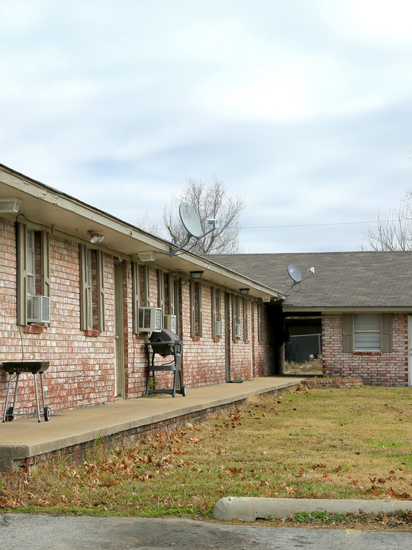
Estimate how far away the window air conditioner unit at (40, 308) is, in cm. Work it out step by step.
Endpoints: (38, 295), (38, 324)
Actual size ~ 35.6 cm
Apparent size = 324 - 295 = 29 px
Focal length ~ 890 px
Distance = focal length * actual size / apparent size = 890 * 35.6 / 29 = 1092.6 cm
